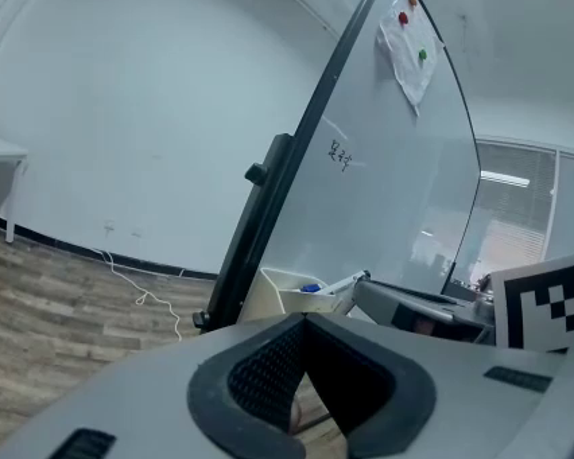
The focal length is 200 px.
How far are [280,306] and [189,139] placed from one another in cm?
188.7

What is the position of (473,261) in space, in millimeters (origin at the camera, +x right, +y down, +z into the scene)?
(1545, 300, 1301)

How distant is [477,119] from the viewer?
132.5 cm

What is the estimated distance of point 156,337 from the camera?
48.28 inches

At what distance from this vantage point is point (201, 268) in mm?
2136

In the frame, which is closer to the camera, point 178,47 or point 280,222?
point 280,222

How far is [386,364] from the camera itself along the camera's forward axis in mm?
56

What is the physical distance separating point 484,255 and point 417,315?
1894 mm

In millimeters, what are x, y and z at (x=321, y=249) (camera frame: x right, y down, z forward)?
(54, 32, 316)

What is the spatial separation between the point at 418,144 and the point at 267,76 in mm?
1998

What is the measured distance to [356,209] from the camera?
13.13 inches

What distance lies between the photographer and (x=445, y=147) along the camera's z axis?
0.48 m

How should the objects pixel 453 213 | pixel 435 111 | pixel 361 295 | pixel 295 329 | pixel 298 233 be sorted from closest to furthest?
pixel 295 329 < pixel 361 295 < pixel 298 233 < pixel 435 111 < pixel 453 213

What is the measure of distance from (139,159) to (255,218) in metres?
1.84

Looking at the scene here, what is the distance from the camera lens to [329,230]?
0.31 m

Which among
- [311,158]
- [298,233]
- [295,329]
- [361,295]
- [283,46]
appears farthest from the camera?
[283,46]

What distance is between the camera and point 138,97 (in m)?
1.27

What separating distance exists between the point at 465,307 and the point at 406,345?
0.400ft

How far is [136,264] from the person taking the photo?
1790 mm

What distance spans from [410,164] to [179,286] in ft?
7.13

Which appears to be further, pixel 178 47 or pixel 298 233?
pixel 178 47

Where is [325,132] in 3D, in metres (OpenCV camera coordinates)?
(0.051, -0.132, 0.253)

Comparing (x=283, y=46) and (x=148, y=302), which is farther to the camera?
(x=283, y=46)
